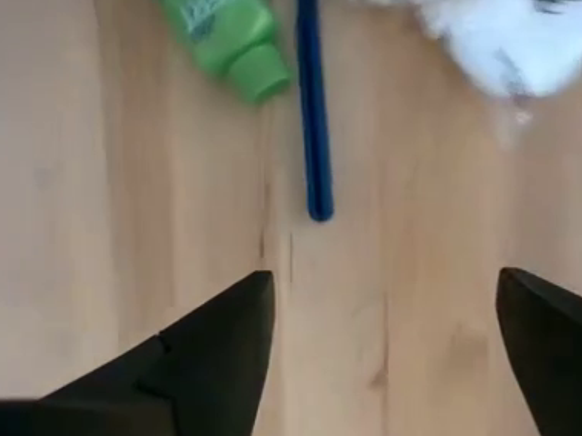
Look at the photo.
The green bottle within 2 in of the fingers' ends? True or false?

False.

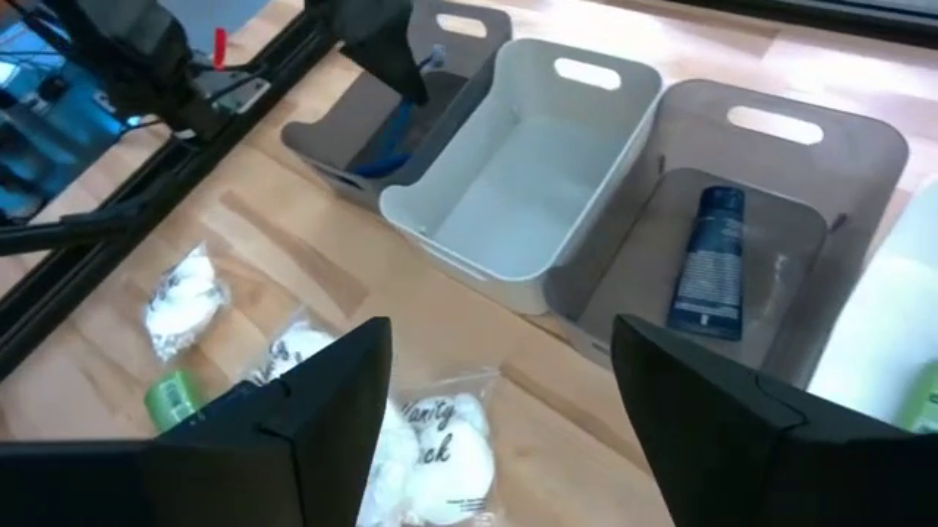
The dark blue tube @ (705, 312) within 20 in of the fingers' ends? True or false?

True.

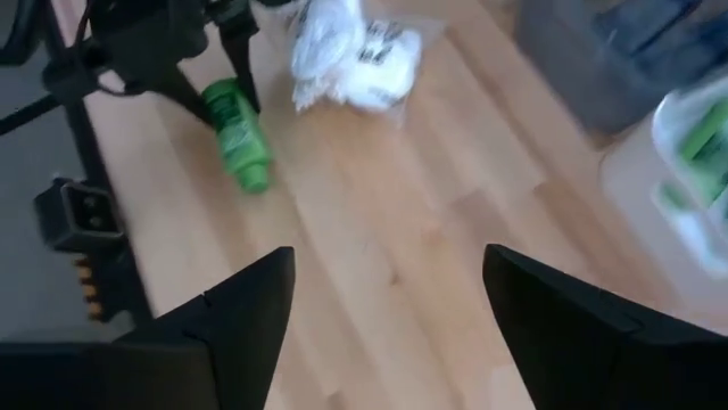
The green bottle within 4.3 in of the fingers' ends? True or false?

False.

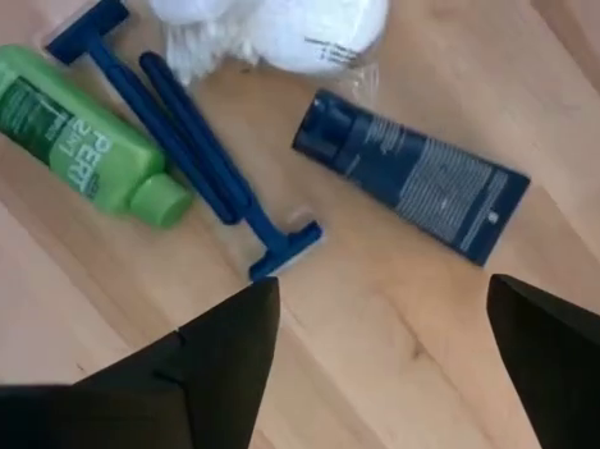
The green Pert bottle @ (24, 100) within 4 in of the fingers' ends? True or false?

False.

